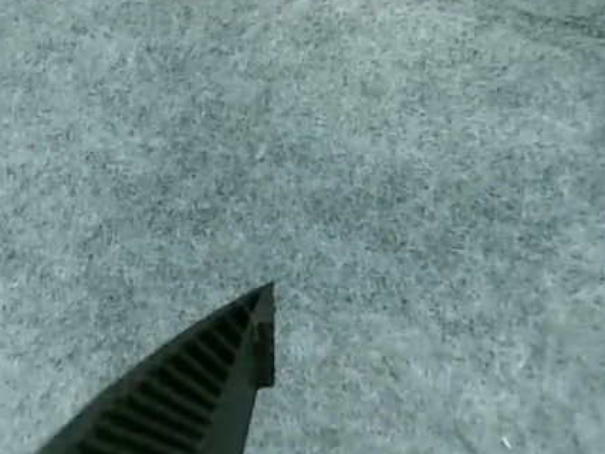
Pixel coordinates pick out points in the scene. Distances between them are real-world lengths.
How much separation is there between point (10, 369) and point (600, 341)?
17.7cm

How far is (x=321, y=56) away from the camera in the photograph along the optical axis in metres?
0.203

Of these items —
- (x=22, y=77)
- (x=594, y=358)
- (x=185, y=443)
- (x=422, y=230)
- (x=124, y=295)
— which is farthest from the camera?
(x=22, y=77)

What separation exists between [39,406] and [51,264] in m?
0.045

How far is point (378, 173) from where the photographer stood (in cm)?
18.9

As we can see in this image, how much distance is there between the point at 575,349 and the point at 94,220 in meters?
0.151

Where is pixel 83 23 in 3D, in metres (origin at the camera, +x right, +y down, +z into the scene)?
(-0.081, -0.075, 0.235)

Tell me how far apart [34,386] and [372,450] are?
0.360ft

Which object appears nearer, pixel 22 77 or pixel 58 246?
pixel 58 246

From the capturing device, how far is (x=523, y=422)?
0.161 meters

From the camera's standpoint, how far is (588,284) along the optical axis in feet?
0.540

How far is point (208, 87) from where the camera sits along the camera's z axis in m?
0.213

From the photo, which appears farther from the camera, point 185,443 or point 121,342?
point 121,342

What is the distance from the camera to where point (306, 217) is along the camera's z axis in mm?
192

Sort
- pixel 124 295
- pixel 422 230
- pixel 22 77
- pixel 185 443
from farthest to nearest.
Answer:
1. pixel 22 77
2. pixel 124 295
3. pixel 422 230
4. pixel 185 443

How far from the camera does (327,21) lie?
8.09 inches

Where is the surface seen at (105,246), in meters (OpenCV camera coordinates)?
(-0.064, 0.006, 0.211)

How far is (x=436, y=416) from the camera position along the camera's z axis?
168 mm

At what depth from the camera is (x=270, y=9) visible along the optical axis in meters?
0.213

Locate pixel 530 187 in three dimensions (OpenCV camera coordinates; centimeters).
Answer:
(6.2, -1.1, 17.5)

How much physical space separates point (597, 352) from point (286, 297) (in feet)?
0.273

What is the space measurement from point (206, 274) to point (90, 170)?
59 millimetres

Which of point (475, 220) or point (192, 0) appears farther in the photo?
point (192, 0)
